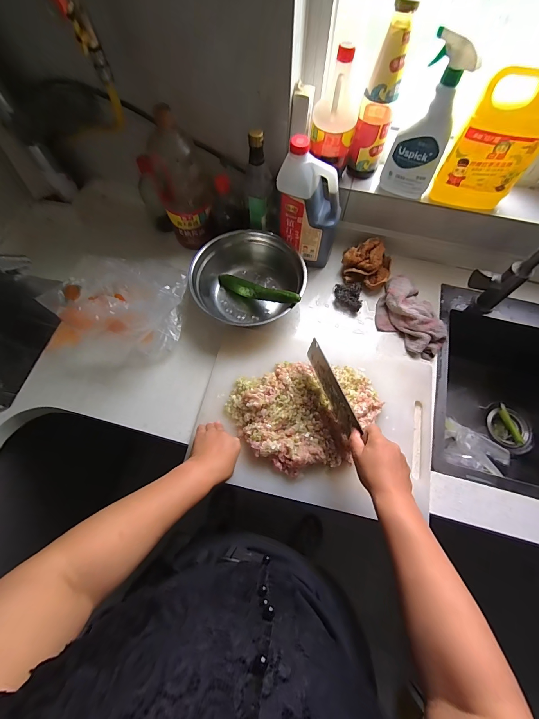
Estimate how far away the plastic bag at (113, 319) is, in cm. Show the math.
Edges: (41, 301), (183, 301)
Real size ~ 29.7 cm
Apparent size = 183 - 41 = 142 px
Focal length ~ 300 px
Depth = focal length * real size / apparent size = 300 * 29.7 / 142 = 62.7 cm
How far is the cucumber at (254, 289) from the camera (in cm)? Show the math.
Edges: (218, 279), (299, 302)
Real size ~ 19.0 cm
Apparent size = sqrt((299 - 218)**2 + (302 - 279)**2) = 84 px
Depth = focal length * real size / apparent size = 300 * 19.0 / 84 = 67.9 cm
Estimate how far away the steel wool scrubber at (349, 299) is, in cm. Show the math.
Edges: (352, 283), (352, 314)
Real size ~ 7.5 cm
Apparent size = 314 - 283 = 31 px
Depth = focal length * real size / apparent size = 300 * 7.5 / 31 = 72.6 cm
